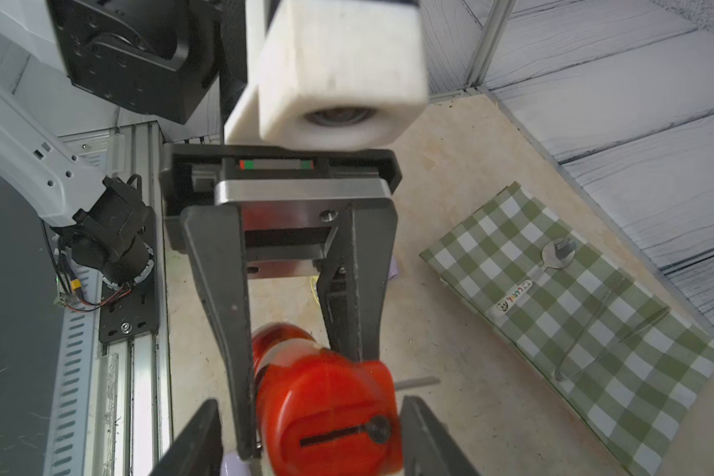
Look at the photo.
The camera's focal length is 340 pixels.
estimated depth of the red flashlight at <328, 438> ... 9.0 centimeters
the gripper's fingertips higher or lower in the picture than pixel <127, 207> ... Lower
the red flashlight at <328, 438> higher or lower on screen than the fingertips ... Lower
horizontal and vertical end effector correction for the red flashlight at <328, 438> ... Right 0.3 centimeters and down 0.3 centimeters
